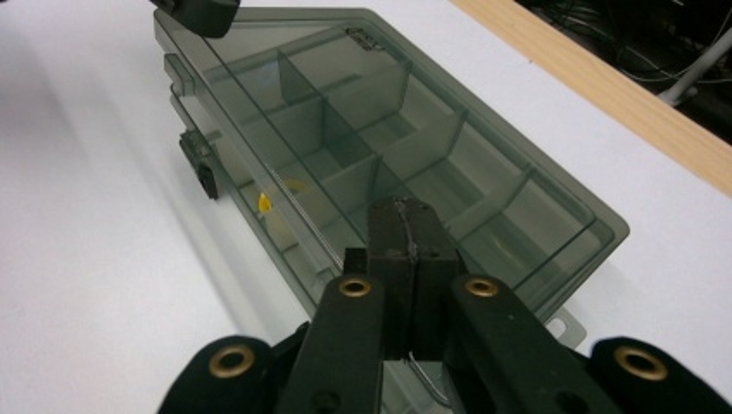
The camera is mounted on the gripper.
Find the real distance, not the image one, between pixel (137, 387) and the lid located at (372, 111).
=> 18.8 centimetres
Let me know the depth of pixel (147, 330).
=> 16.7 centimetres
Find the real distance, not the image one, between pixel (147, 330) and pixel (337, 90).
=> 15.2 centimetres
